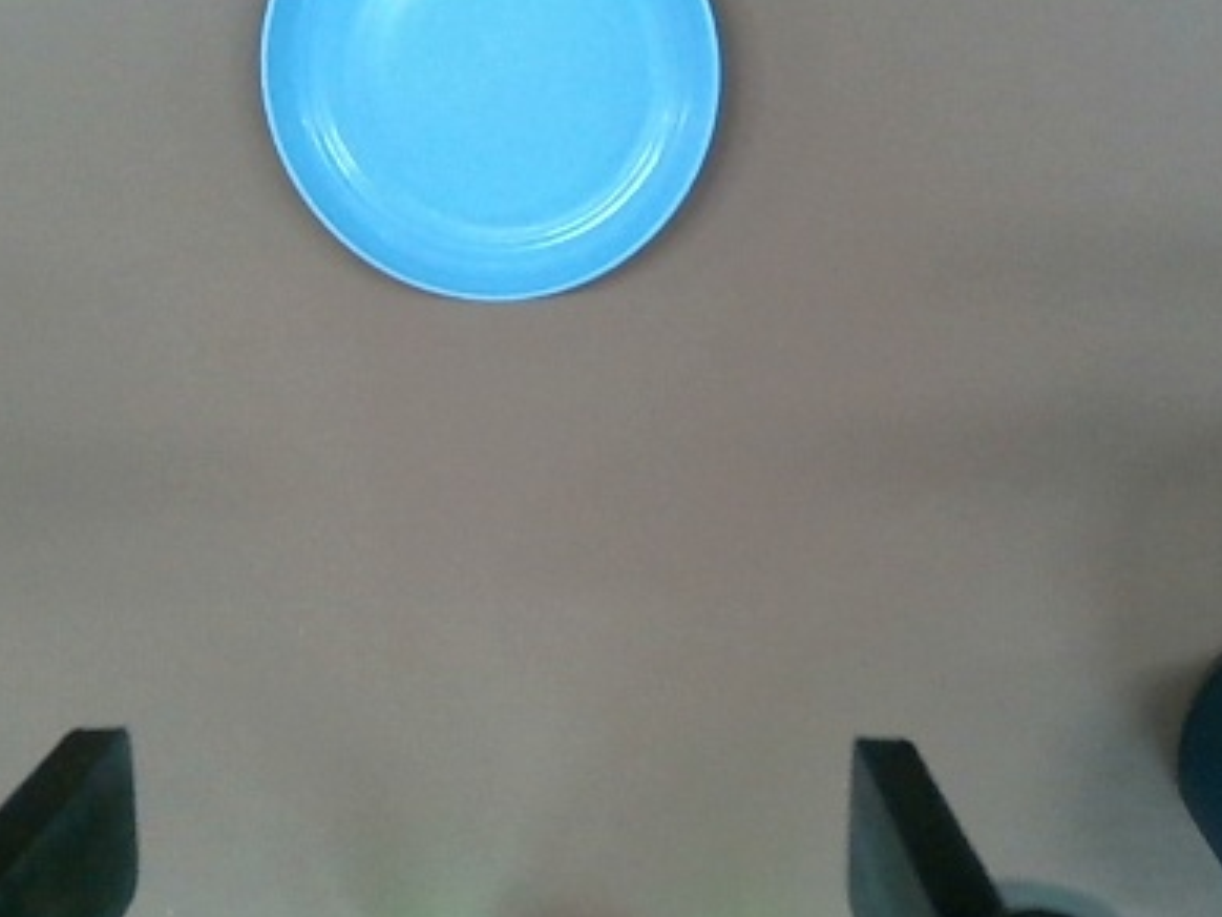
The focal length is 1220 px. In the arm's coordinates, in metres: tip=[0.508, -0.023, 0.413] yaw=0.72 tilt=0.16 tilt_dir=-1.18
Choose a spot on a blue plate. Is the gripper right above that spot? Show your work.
Blue plate: pixel (489, 36)
Going straight down, the gripper lands at: (597, 218)
Offset right in the picture ≈ -0.046 m
Offset up in the picture ≈ 0.081 m
Picture right, in the arm's axes = (cos(yaw), sin(yaw)) = (cos(0.72), sin(0.72)) = (0.752, 0.659)
Picture up, in the arm's axes = (-sin(yaw), cos(yaw)) = (-0.659, 0.752)
Move = offset right * picture right + offset up * picture up = -0.046 * (0.752, 0.659) + 0.081 * (-0.659, 0.752) = (-0.088, 0.031) m
Target = tip + move = (0.508, -0.023) + (-0.088, 0.031) = (0.420, 0.008) m
Distance to move = sqrt((-0.088)^2 + 0.031^2) = 0.093 m
Lined up (within 0.02 m)? 0.093 >= 0.02, so no
